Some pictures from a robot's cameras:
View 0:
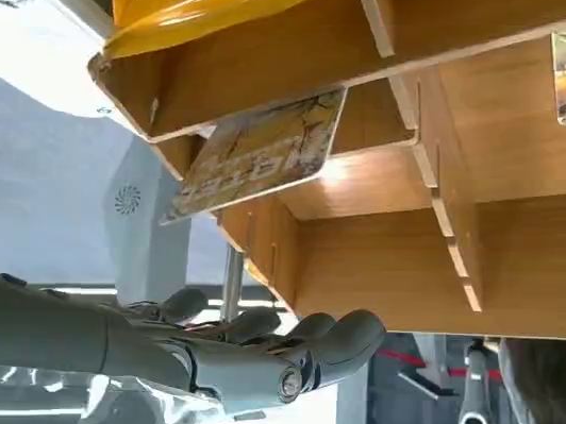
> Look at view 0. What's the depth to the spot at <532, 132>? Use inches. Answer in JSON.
{"estimate_in": 7.5}
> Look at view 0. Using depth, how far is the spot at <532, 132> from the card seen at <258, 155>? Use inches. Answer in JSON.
{"estimate_in": 4.7}
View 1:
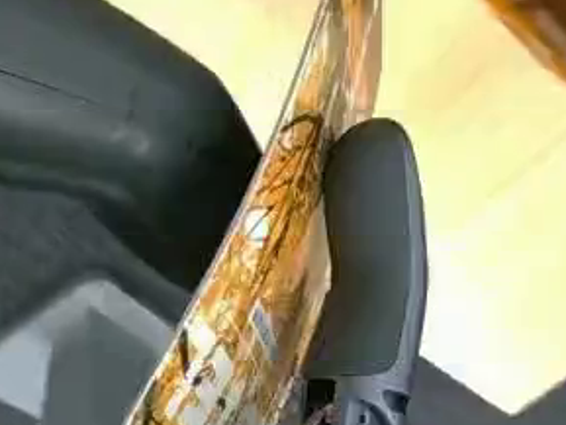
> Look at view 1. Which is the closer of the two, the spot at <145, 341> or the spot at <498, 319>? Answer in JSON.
{"estimate": "spot at <498, 319>"}
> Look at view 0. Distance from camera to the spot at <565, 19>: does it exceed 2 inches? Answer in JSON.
{"estimate": true}
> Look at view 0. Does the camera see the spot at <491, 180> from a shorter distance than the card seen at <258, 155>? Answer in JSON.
{"estimate": false}
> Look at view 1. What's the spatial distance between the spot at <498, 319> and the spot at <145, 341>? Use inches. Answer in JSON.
{"estimate_in": 45.3}
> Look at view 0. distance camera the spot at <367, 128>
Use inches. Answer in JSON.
{"estimate_in": 6.1}
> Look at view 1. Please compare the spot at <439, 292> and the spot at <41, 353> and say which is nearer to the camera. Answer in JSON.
{"estimate": "spot at <439, 292>"}
